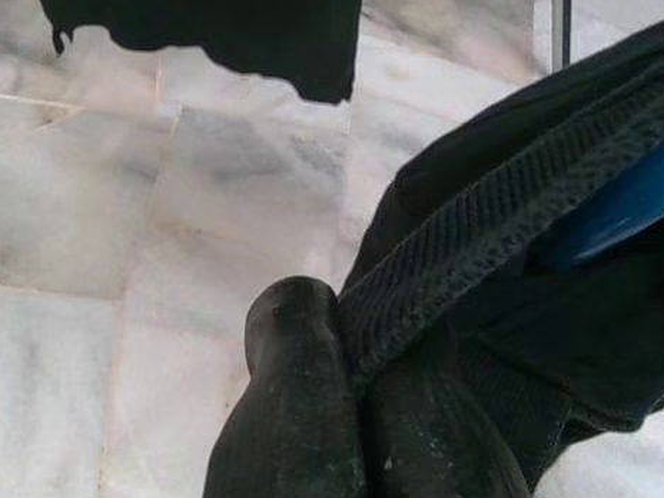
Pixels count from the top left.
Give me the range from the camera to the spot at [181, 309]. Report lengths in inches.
28.0
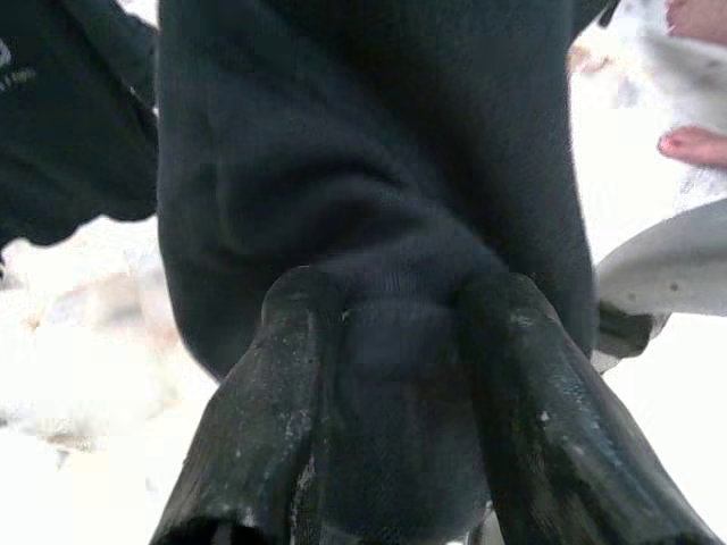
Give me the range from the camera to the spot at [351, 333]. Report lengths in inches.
3.6
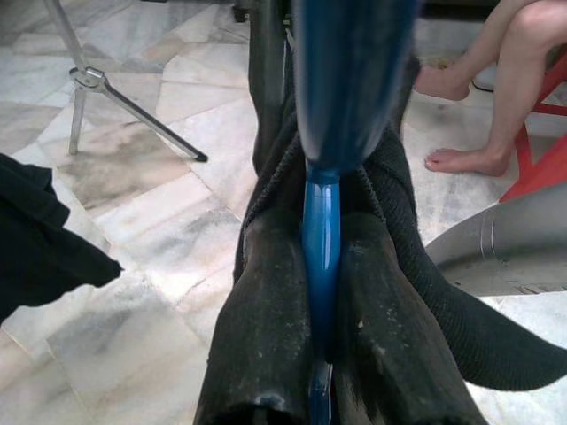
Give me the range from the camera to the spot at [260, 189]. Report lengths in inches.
4.3
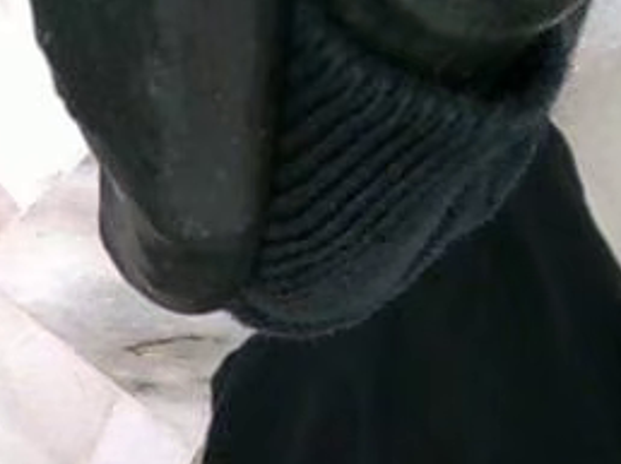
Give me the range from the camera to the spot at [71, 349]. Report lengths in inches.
38.0
